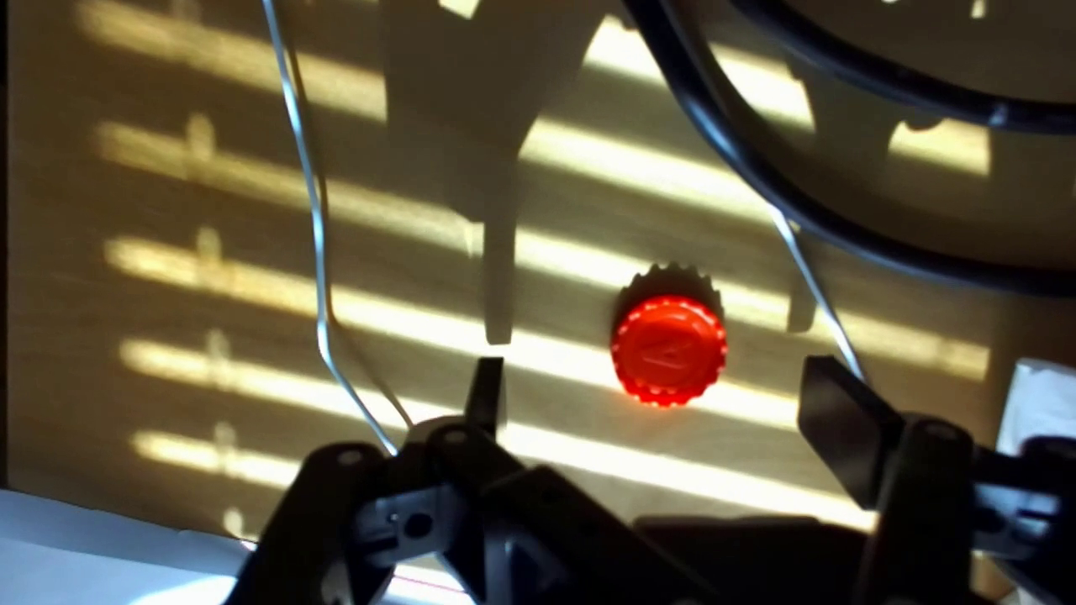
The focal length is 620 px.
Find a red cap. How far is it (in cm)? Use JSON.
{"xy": [670, 347], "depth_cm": 16.5}
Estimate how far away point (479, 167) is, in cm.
15.6
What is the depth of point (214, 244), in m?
0.160
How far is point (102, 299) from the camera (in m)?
0.164
